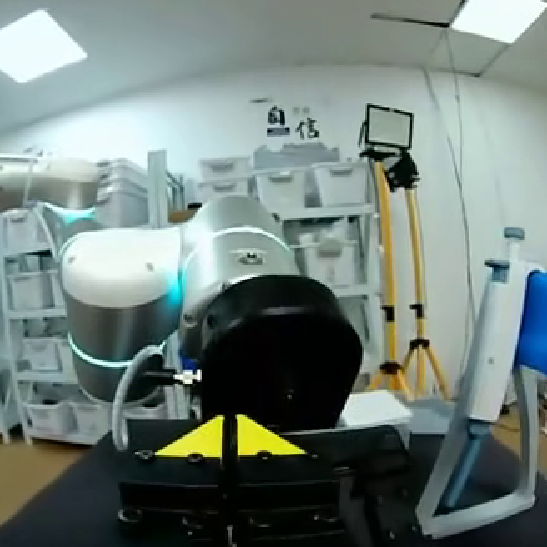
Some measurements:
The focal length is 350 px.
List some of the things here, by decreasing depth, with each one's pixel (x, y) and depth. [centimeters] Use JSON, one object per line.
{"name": "white storage bin", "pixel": [40, 352], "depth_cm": 206.8}
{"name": "white storage bin", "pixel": [32, 291], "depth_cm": 199.8}
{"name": "white storage bin", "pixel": [92, 419], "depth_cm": 198.5}
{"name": "white storage bin", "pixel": [22, 229], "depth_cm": 197.8}
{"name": "white storage bin", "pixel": [45, 419], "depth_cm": 197.7}
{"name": "white storage bin", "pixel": [209, 190], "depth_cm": 192.7}
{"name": "white storage bin", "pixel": [229, 167], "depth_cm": 192.2}
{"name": "white storage bin", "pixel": [157, 411], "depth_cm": 191.0}
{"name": "white storage bin", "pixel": [281, 190], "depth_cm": 182.3}
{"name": "white storage bin", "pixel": [331, 260], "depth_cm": 174.4}
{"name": "white storage bin", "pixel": [337, 184], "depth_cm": 174.2}
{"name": "yellow tripod", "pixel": [392, 374], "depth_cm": 160.7}

